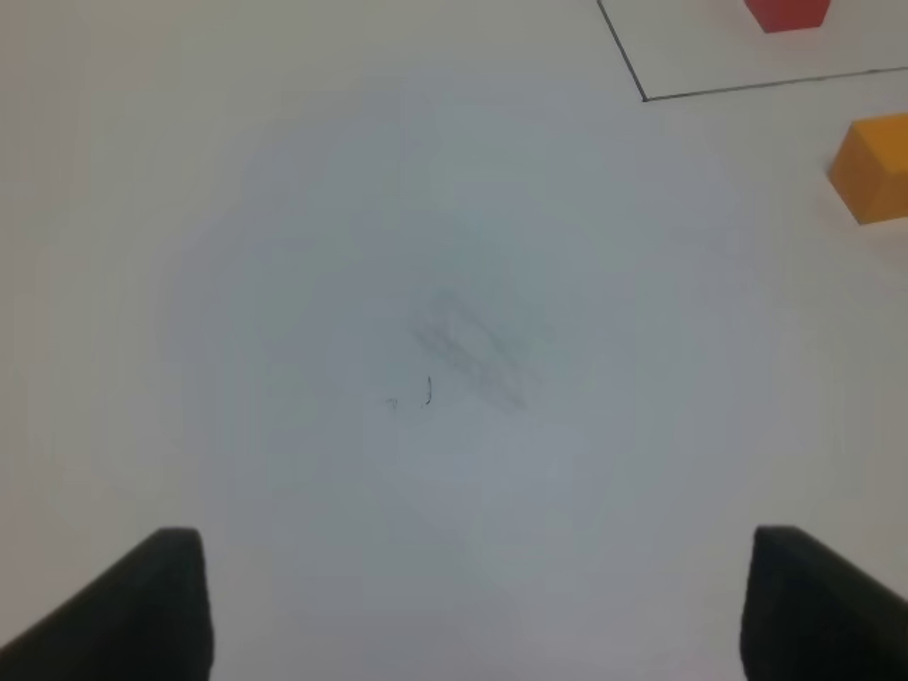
How far away is the orange cube near (868, 173) from the hand's fingertips? Reply in plain English.
Answer: 40.4 cm away.
